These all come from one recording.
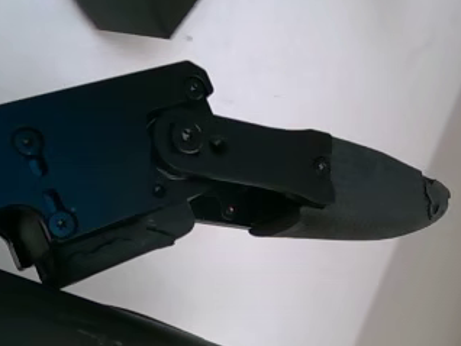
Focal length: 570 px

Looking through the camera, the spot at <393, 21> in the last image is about fifty-three centimetres away.
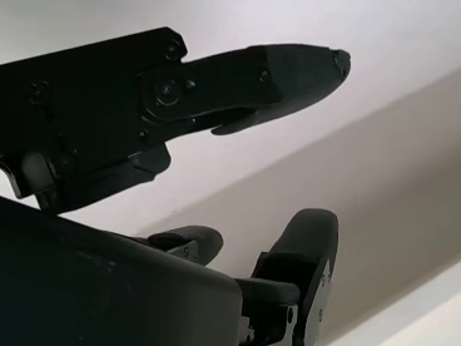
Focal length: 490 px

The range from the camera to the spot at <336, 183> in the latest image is one hundred centimetres.
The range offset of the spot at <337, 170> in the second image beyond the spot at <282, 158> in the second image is twenty-six centimetres.
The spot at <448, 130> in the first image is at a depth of eighty-three centimetres.
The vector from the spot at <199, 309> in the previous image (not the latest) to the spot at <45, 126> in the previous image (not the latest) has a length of twenty-nine centimetres.
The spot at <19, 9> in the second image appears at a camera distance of twenty-four centimetres.
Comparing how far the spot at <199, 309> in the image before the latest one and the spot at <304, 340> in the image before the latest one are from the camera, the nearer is the spot at <199, 309> in the image before the latest one.
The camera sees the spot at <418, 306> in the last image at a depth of seventy-nine centimetres.
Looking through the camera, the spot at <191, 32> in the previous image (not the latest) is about twenty-nine centimetres away.
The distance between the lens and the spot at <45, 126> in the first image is eight centimetres.
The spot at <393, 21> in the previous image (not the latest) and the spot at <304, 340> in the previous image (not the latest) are thirty-one centimetres apart.
